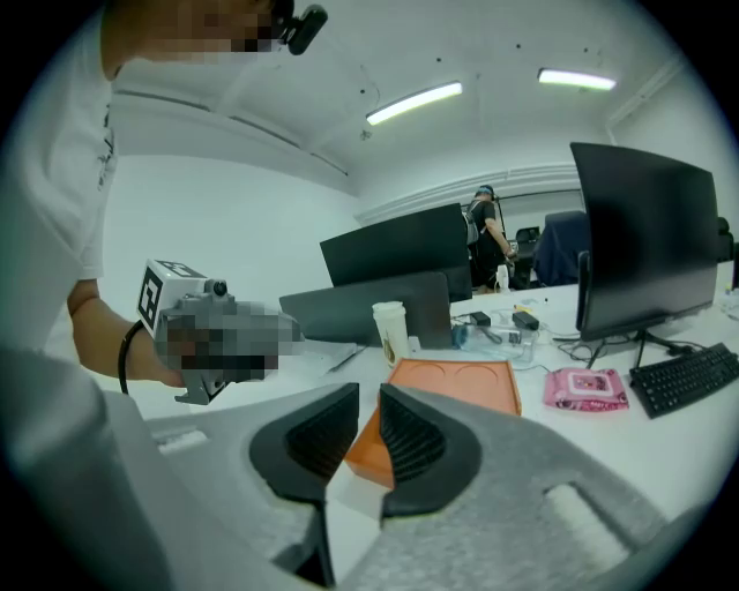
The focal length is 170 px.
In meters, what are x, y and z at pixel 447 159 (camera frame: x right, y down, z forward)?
(1.388, -2.460, 2.558)

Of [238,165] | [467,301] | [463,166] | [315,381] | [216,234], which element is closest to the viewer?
[315,381]

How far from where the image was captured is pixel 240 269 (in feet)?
4.581

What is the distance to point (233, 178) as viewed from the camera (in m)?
1.354

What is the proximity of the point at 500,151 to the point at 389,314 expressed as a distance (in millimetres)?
3692

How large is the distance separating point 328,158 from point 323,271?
2.497m

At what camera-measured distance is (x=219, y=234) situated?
1244mm

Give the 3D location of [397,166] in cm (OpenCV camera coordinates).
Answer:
(53.2, -255.7, 300.3)

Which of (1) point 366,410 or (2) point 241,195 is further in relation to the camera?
(2) point 241,195

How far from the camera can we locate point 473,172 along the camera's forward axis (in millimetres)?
2420

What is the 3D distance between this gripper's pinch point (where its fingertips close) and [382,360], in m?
0.490

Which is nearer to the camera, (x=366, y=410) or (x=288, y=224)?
(x=366, y=410)

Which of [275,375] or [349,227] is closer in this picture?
[275,375]

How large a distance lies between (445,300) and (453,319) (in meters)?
0.316

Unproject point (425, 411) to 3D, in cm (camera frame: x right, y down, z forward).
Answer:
(2.5, 5.3, 6.9)

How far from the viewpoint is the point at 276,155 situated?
1.881 metres

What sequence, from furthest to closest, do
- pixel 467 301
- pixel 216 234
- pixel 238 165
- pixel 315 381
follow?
pixel 238 165
pixel 216 234
pixel 467 301
pixel 315 381

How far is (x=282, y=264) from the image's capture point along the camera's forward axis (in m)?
1.808

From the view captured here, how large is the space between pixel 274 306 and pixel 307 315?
3.633 ft

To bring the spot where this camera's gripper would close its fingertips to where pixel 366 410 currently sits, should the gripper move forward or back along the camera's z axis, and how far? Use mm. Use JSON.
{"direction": "forward", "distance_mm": 253}

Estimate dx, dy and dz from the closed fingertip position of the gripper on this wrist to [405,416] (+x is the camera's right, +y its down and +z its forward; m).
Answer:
(0.024, 0.008, -0.030)

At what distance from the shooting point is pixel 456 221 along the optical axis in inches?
21.75

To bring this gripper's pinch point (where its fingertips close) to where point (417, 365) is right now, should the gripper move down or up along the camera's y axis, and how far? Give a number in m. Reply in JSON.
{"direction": "down", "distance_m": 0.112}

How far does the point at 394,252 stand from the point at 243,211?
1733 mm

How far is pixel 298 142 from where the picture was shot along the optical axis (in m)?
2.229

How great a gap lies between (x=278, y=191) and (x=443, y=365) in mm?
2499

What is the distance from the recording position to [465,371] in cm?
31.9
